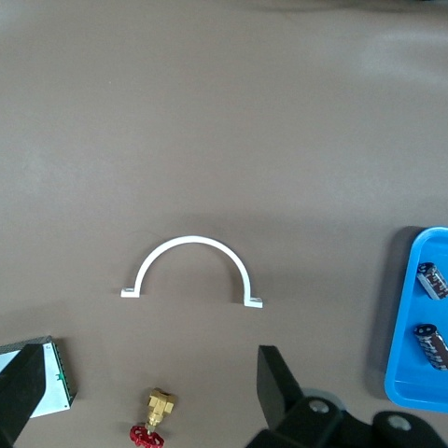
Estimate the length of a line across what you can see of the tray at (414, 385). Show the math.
Physical size ~ 26.1 cm
Opposite edges: (427, 229), (427, 409)
Size in pixels = 409 - 229 = 180 px
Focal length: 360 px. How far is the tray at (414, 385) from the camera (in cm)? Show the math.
Distance from the camera = focal length * physical size / size in pixels = 360 * 26.1 / 180 = 52.2 cm
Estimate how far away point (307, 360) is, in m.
0.54
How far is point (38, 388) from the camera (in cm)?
14.6
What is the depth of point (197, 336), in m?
0.53
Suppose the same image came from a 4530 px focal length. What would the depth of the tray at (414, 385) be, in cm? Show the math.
Distance from the camera = focal length * physical size / size in pixels = 4530 * 26.1 / 180 = 656.9 cm
